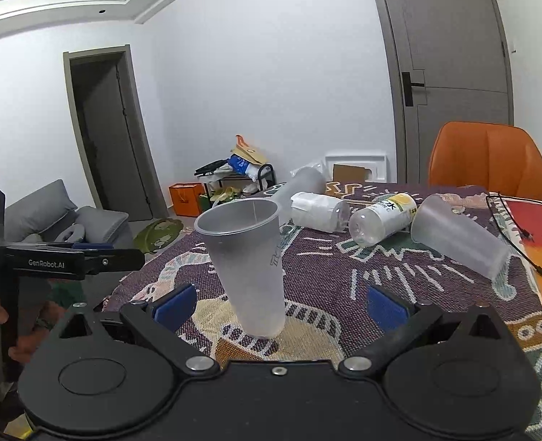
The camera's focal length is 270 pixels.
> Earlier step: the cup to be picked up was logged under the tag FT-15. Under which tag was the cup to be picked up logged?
FT-15
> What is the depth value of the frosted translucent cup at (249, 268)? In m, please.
0.23
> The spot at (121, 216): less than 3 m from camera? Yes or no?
Yes
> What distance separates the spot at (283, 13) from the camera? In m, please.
1.51
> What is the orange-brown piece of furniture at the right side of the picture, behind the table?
A chair
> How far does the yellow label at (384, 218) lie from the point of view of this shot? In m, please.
0.39
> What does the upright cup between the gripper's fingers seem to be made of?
Translucent plastic
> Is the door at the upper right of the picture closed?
Yes, it is closed
